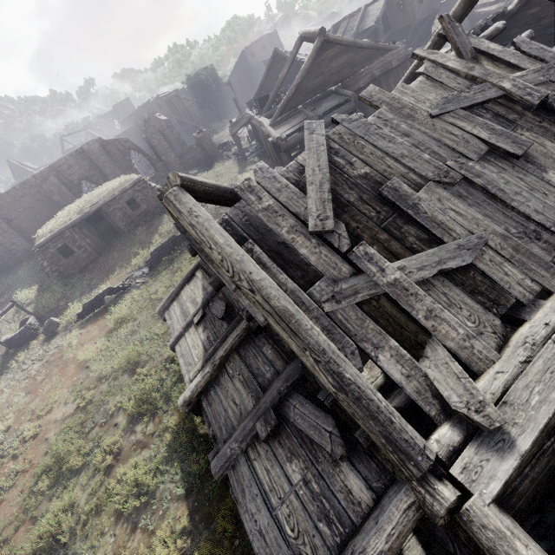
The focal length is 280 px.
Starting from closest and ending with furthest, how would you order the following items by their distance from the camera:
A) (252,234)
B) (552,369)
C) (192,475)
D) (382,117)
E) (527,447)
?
1. (527,447)
2. (552,369)
3. (252,234)
4. (382,117)
5. (192,475)

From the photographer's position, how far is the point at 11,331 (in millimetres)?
17391

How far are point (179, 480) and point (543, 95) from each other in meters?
12.0

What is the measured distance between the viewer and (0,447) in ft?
37.1

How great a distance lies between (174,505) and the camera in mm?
7496

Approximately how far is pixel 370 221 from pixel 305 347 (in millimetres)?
2254

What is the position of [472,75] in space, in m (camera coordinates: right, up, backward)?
(3.64, 3.79, -5.19)

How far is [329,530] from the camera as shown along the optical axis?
338 centimetres

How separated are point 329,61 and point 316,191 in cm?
1560

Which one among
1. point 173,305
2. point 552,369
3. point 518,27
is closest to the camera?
point 552,369

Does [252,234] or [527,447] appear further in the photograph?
[252,234]

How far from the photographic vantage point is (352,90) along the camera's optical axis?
16.5 m

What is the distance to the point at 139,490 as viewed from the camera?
800 cm

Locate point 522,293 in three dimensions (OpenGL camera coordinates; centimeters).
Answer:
(328, -21, -372)

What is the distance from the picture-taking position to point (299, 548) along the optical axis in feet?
11.4

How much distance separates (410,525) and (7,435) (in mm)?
15805

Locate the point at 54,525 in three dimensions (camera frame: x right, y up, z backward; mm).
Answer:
(-6214, -6914, -7723)

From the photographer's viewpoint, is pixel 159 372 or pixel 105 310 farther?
pixel 105 310

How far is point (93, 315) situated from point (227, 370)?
13832 millimetres

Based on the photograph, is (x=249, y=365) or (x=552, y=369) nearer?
(x=552, y=369)

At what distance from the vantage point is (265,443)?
14.6ft

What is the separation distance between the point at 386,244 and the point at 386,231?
24 cm

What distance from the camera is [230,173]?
2495 centimetres
